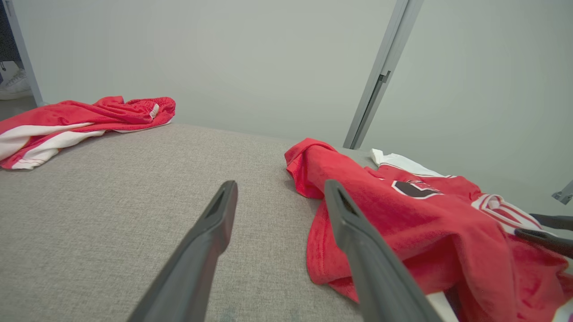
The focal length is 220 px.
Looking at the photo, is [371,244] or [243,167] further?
[243,167]

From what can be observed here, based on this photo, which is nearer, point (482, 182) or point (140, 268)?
point (140, 268)

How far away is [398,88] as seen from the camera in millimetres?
670

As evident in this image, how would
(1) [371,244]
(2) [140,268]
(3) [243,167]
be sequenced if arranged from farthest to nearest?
1. (3) [243,167]
2. (2) [140,268]
3. (1) [371,244]

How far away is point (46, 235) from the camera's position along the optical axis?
173 millimetres

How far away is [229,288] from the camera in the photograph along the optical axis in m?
0.17

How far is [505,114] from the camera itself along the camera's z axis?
2.339 feet

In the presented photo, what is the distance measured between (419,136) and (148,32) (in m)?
0.88

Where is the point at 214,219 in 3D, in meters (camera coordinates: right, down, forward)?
(-0.026, 0.017, 0.078)

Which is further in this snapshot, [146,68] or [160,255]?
[146,68]

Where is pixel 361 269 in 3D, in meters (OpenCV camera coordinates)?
(0.023, 0.030, 0.066)

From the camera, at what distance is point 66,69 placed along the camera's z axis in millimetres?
587

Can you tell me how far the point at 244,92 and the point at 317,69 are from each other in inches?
8.75

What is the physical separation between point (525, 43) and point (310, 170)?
83.4cm

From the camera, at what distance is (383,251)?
0.218 ft

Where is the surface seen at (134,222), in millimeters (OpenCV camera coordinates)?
(-140, 47, 199)

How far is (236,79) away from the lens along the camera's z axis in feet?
2.07

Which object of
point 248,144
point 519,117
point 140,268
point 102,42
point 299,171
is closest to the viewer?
point 140,268

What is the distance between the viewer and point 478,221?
0.478 ft

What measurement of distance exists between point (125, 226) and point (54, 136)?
7.45 inches

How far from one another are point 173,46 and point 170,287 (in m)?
0.69

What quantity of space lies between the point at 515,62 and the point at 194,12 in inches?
36.41

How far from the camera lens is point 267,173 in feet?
0.99
